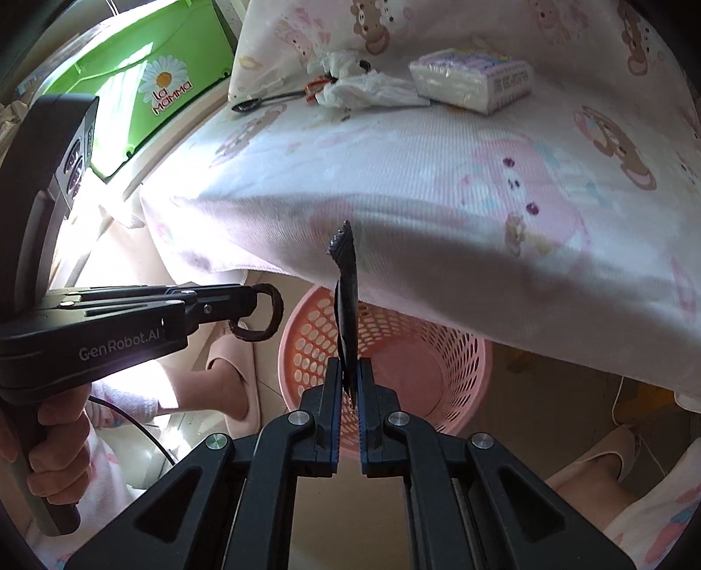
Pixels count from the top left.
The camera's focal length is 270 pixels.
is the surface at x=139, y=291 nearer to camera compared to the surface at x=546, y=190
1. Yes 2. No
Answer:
2.
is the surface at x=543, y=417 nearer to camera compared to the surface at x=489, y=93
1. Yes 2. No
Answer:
2.
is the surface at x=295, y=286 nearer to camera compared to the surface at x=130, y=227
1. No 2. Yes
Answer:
1.
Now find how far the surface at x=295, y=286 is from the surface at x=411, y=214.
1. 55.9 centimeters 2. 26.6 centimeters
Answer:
1.
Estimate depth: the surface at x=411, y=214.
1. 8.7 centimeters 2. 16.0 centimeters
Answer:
1.
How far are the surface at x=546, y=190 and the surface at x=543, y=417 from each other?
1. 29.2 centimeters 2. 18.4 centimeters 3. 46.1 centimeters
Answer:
3.
